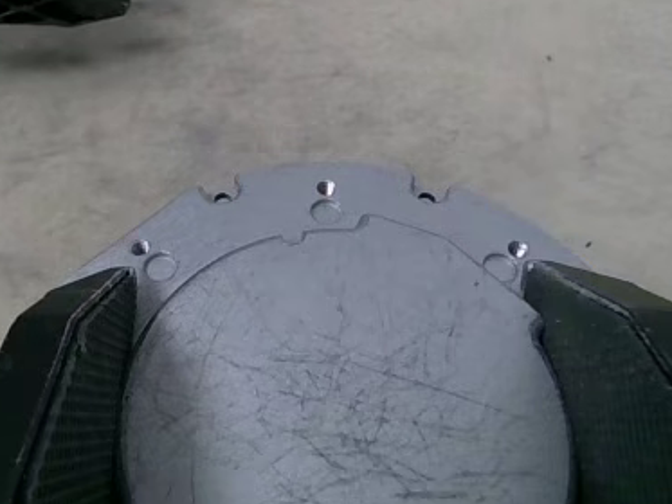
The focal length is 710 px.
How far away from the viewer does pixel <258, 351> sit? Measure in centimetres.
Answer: 9.5 cm
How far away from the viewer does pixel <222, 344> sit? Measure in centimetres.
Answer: 9.6 cm
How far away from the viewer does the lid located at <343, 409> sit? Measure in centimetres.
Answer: 9.1 cm
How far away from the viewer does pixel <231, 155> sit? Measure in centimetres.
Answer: 17.4 cm
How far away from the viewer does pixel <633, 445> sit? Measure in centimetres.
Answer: 7.9 cm
